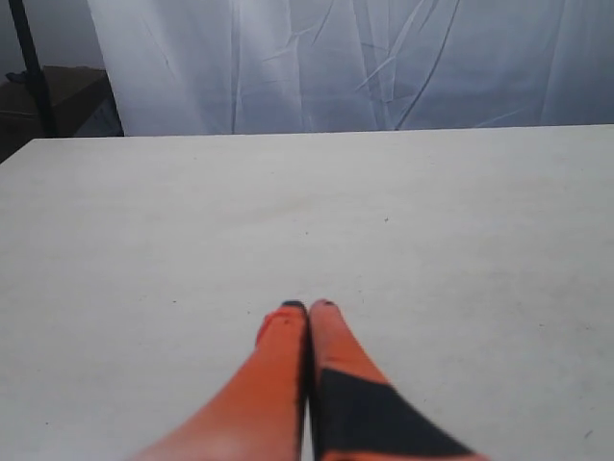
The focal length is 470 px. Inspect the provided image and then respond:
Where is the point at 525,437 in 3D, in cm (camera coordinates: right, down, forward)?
(12.9, 12.1, 28.8)

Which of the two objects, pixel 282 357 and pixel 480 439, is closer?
pixel 282 357

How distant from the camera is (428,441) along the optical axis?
0.216ft

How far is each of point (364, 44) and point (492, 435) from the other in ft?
2.006

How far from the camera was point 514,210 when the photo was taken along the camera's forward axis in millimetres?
487

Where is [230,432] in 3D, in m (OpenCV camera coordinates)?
(-0.010, 0.027, 0.066)

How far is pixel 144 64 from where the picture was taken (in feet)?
2.435

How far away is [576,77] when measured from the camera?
756mm

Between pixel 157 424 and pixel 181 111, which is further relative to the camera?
pixel 181 111

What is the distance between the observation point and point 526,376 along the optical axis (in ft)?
1.057

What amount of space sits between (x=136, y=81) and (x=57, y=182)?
0.261 m

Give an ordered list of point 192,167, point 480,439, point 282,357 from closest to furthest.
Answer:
point 282,357 → point 480,439 → point 192,167

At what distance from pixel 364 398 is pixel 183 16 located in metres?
0.746

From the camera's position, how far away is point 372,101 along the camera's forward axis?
0.787 metres

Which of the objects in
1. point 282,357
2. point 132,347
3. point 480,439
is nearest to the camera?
point 282,357

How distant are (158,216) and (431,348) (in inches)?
12.12

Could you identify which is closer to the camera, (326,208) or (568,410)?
(568,410)

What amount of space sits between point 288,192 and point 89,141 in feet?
1.066

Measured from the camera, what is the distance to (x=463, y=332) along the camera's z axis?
355 mm

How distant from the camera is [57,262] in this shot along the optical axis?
1.442 feet

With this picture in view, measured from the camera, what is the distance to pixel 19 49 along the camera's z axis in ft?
2.657

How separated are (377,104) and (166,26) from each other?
1.165ft

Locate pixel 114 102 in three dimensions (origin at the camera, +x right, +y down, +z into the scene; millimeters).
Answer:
(-352, -234, 859)
